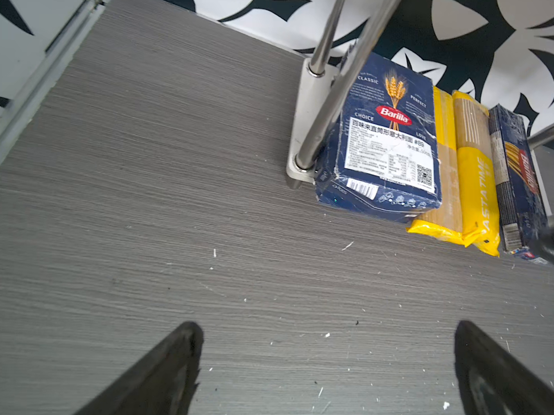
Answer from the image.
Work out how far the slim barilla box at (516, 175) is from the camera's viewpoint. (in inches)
14.8
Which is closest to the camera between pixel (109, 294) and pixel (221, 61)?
pixel (109, 294)
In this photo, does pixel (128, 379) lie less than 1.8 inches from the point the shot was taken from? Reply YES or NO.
NO
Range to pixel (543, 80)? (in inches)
18.4
